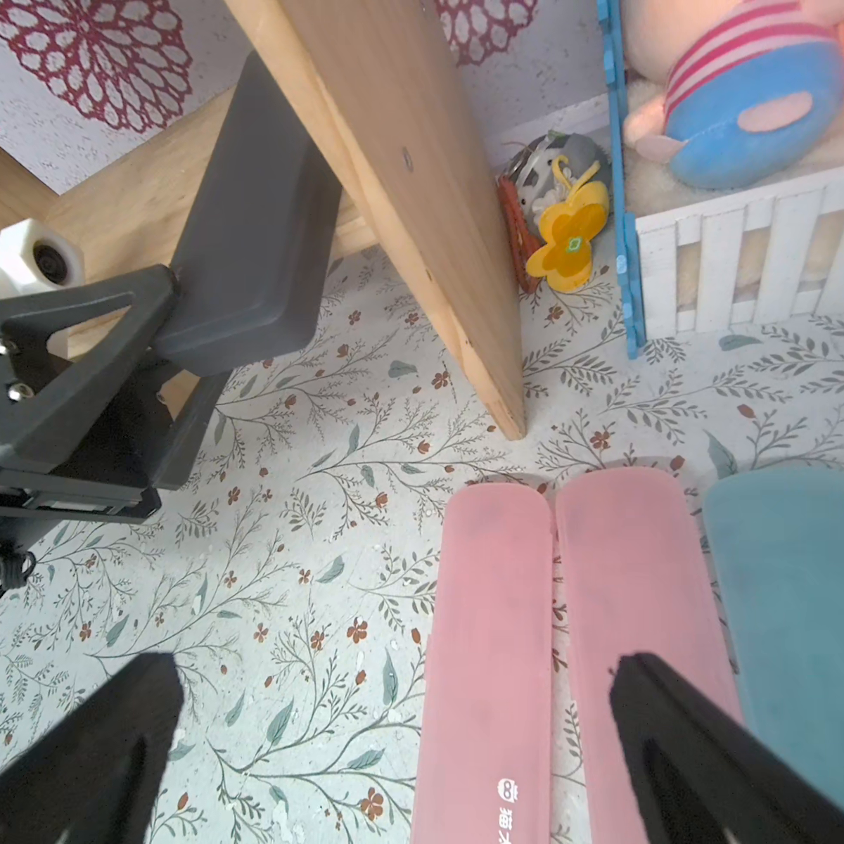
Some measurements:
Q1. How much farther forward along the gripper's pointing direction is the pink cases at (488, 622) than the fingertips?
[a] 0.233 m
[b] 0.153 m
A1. [b] 0.153 m

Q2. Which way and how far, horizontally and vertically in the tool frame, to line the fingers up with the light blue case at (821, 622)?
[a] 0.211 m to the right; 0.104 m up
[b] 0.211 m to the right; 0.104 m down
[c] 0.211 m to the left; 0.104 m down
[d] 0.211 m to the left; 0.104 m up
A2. [b] 0.211 m to the right; 0.104 m down

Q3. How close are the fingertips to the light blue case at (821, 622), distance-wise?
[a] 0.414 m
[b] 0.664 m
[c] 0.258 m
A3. [c] 0.258 m

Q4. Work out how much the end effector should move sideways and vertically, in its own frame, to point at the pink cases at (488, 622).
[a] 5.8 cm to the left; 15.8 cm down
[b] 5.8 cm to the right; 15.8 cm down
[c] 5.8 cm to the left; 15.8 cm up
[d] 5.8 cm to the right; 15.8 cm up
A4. [b] 5.8 cm to the right; 15.8 cm down

